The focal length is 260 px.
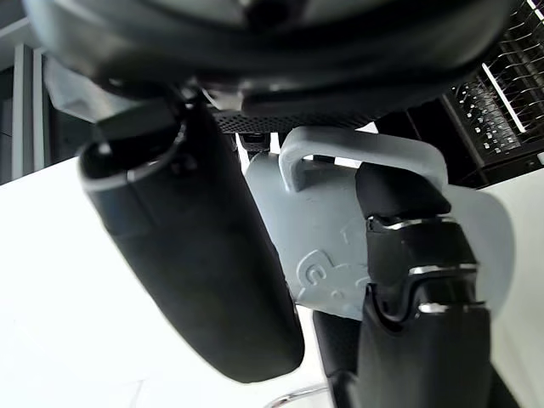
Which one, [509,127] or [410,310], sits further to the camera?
[509,127]

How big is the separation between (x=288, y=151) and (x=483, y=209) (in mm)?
89

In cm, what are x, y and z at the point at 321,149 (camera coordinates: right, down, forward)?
(1.5, -2.0, 8.6)

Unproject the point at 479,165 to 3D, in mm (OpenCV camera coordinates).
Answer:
(244, -53, 307)

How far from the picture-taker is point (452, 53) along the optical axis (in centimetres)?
4.6

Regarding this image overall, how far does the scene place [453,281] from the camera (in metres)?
0.063

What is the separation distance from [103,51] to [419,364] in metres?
0.096

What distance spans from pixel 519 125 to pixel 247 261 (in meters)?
0.437

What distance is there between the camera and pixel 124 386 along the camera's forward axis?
579 millimetres

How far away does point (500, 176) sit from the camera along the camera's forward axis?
301mm

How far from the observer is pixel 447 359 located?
0.061m

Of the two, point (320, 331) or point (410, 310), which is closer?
point (410, 310)

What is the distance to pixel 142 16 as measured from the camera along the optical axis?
39 millimetres

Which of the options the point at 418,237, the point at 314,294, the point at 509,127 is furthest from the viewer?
the point at 509,127

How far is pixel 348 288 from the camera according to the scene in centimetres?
11.0

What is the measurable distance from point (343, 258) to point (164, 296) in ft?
0.232

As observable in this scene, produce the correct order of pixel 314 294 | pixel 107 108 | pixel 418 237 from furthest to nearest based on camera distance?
1. pixel 314 294
2. pixel 418 237
3. pixel 107 108

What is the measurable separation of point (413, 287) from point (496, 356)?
0.968 ft

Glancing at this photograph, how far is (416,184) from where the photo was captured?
79 mm

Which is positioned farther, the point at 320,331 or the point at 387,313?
the point at 320,331

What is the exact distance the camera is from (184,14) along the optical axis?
1.56 inches

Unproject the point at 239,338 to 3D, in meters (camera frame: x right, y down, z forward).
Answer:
(-0.010, 0.036, 0.072)
